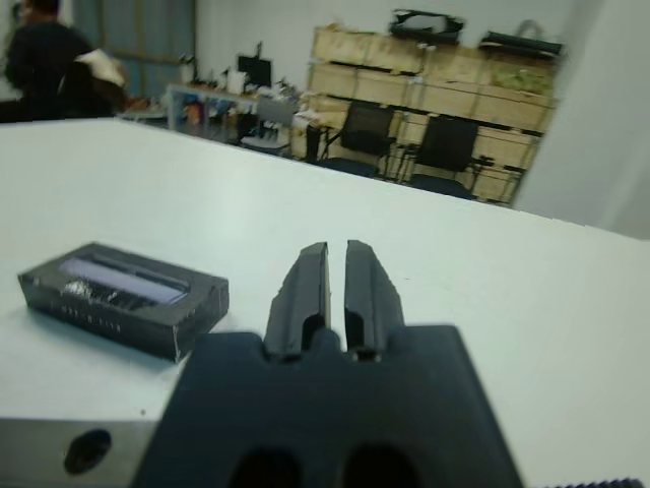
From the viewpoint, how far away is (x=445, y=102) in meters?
2.41

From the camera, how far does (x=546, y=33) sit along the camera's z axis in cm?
236.0

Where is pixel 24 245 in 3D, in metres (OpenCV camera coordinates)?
(-0.267, -0.013, 0.252)

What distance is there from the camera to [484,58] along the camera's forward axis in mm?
2295

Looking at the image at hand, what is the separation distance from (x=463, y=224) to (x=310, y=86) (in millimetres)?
2852

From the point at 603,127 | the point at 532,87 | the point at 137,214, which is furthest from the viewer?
the point at 532,87

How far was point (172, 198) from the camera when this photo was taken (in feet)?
1.29

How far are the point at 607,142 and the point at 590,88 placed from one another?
1.248 ft

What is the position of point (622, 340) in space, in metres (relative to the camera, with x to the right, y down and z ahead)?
(0.253, 0.070, 0.261)

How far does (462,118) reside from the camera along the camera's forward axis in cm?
239.4

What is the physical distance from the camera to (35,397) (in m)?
0.14

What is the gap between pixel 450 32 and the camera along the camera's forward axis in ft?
7.61

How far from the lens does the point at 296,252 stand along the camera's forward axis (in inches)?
12.44

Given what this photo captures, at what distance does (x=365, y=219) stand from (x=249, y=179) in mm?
226

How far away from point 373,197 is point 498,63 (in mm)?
2533

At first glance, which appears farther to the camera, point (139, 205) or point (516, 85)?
point (516, 85)

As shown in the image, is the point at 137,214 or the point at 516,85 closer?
the point at 137,214

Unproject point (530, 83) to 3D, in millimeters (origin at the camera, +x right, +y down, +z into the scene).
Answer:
(1476, -1338, 2254)

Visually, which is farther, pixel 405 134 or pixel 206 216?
pixel 405 134

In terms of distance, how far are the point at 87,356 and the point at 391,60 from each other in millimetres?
2955

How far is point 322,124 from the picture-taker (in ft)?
8.58

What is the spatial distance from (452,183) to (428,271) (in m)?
2.28

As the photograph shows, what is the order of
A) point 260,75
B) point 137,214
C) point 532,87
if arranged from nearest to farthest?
1. point 137,214
2. point 532,87
3. point 260,75
